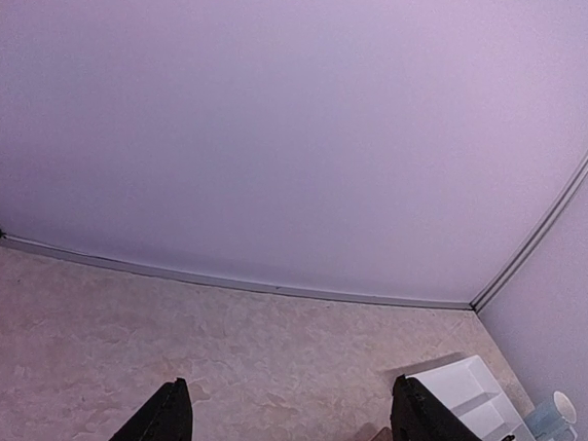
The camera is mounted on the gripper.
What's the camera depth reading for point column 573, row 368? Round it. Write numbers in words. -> Sixty-five centimetres
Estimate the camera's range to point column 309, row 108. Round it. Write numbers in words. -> Forty-six centimetres
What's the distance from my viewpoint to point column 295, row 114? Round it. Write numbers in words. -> Forty-six centimetres
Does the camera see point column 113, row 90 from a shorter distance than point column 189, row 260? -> Yep
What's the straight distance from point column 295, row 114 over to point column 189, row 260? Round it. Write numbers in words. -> Twenty-nine centimetres
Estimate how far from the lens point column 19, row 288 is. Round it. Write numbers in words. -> Thirty-eight centimetres
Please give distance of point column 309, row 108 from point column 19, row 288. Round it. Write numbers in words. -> Forty-six centimetres
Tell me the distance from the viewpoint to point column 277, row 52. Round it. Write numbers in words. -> Forty centimetres
